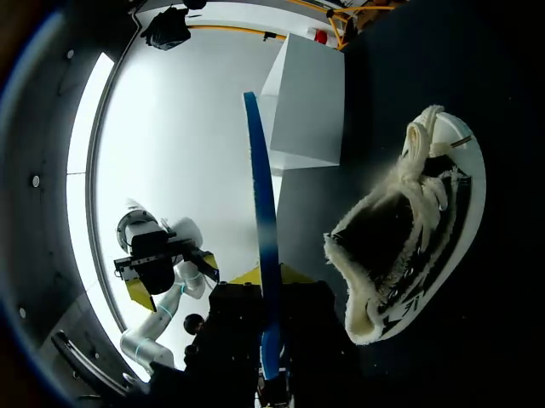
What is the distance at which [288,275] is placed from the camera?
0.306ft

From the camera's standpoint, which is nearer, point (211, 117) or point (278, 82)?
point (278, 82)

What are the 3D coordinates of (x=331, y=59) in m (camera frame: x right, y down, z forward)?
(0.128, -0.317, 0.288)

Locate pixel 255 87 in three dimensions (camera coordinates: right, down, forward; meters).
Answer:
(-0.173, -1.058, 1.418)

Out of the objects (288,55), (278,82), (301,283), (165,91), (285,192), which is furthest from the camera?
(165,91)

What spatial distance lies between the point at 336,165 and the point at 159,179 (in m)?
1.55

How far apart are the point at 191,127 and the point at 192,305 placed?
1.74m

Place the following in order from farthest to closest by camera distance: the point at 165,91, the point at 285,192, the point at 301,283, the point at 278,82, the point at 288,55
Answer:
the point at 165,91, the point at 285,192, the point at 278,82, the point at 288,55, the point at 301,283

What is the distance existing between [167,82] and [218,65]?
0.52m

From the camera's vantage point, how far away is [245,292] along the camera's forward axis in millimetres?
77

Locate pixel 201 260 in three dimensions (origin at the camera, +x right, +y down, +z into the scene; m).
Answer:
(-0.095, 0.076, 0.214)

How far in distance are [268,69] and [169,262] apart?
180.3 cm

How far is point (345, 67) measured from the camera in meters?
0.30

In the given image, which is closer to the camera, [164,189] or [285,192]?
[285,192]

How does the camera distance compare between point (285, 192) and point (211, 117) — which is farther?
point (211, 117)

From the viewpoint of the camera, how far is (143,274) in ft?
0.67

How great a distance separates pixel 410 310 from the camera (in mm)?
99

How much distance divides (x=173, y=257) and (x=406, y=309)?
312mm

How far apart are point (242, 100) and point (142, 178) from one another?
1.16 m

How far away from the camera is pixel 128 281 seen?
0.13 m

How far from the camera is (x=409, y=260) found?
86mm

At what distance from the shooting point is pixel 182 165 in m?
1.41

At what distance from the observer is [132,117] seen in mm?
1175
